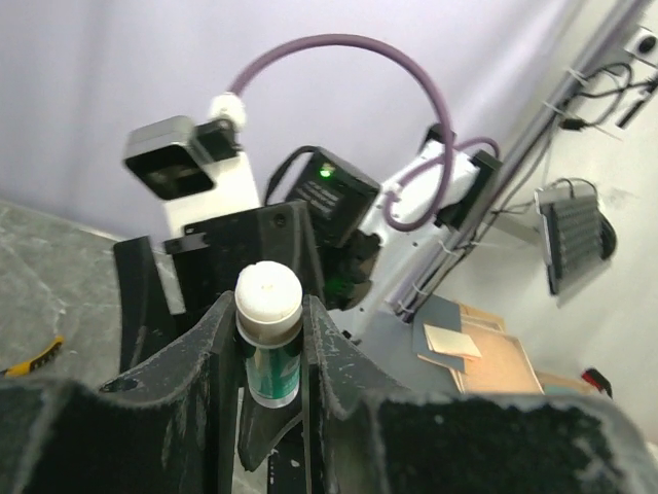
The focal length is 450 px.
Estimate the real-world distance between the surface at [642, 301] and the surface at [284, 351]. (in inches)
61.3 in
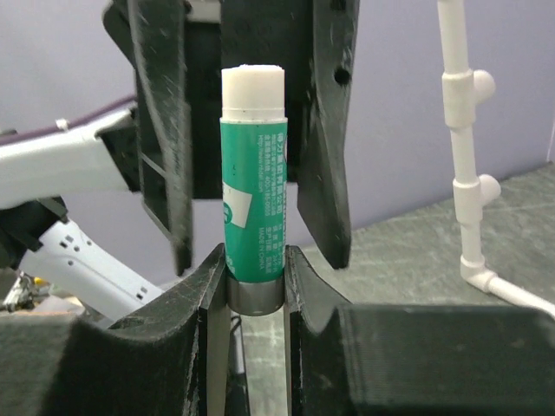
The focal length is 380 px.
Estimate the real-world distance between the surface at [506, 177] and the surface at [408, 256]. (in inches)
12.8 in
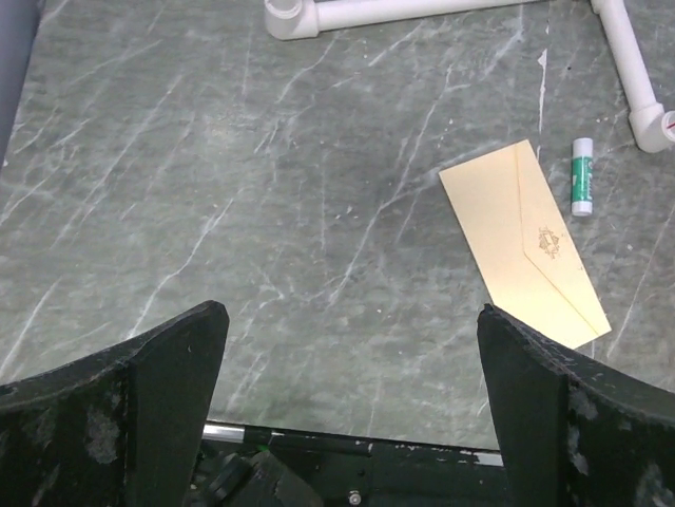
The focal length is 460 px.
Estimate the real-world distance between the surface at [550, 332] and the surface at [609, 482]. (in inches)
16.7 in
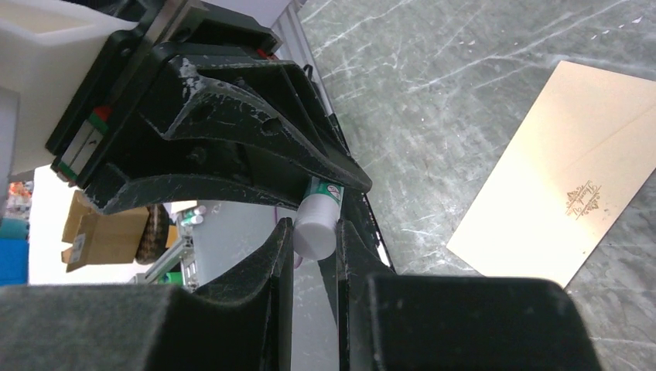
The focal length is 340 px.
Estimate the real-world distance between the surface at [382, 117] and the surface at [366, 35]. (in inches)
5.5 in
